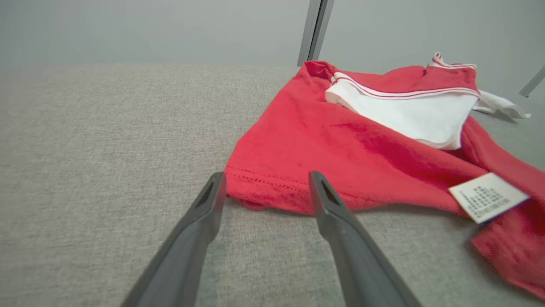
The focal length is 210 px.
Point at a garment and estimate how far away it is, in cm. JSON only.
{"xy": [309, 135], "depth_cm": 17.3}
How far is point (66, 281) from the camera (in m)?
0.088
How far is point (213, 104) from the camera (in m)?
0.203
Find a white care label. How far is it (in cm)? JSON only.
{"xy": [485, 195], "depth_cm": 12.3}
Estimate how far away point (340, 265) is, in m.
0.069
